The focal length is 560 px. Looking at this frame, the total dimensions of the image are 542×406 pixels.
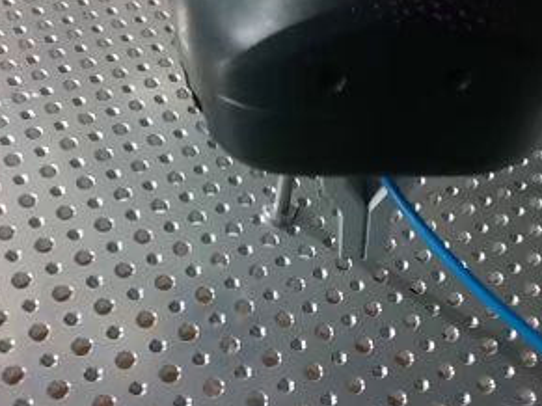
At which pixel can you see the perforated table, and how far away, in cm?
(107,304), 27.1 cm

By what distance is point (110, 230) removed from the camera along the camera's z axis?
291 mm

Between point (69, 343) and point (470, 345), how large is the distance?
7.31 inches

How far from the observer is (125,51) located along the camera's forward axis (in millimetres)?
364

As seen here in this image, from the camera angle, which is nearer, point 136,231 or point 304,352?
point 304,352

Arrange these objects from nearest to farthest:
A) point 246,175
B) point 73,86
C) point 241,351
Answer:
point 241,351 < point 246,175 < point 73,86

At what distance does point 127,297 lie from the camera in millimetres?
271

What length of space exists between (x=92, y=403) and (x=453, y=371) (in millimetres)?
162

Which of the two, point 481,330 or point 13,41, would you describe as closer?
point 481,330

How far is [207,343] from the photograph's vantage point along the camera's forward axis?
0.853ft

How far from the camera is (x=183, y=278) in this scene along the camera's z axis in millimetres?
278

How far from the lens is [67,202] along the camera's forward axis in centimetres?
29.8

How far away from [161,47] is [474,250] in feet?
0.753

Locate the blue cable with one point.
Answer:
[516, 328]

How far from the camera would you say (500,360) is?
265mm

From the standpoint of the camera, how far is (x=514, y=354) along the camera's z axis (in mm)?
268

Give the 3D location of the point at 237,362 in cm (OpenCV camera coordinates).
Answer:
(-1.5, 7.2, 25.6)

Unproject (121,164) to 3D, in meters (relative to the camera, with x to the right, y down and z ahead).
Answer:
(-0.080, -0.020, 0.314)

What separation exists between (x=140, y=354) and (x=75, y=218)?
0.263 feet
